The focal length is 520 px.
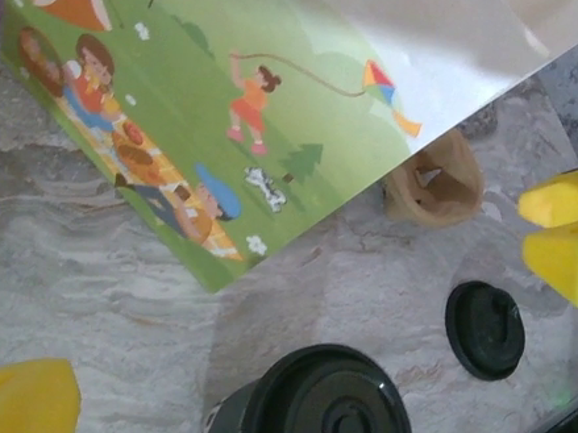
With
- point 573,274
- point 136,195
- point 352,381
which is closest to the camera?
point 573,274

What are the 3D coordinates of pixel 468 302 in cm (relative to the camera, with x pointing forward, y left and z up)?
(45.2, -15.9, -7.6)

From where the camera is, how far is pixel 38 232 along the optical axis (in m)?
0.320

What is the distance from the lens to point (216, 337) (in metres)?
0.349

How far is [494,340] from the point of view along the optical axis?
448 mm

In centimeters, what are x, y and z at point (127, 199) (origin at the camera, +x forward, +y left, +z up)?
(35.2, 10.7, 1.2)

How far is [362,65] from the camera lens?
181mm

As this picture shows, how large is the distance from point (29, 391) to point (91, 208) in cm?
27.2

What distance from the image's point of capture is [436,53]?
16.2 cm

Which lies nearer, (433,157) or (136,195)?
(136,195)

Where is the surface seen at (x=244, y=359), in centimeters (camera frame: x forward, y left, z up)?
(35.2, 2.9, -9.6)

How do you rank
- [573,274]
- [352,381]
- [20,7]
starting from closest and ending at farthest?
[573,274] → [352,381] → [20,7]

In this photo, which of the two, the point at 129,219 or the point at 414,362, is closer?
the point at 129,219

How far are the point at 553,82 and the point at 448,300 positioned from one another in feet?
1.601

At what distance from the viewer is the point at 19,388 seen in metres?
0.082

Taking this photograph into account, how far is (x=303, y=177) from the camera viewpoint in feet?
0.768

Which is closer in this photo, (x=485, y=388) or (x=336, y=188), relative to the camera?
(x=336, y=188)

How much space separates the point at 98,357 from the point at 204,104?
0.546ft

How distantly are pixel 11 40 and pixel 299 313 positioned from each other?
0.261 m

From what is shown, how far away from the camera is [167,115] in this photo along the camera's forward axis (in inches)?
10.51

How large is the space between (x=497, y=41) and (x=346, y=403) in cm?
16.9

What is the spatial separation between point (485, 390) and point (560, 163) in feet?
1.138

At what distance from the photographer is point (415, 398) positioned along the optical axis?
16.00 inches
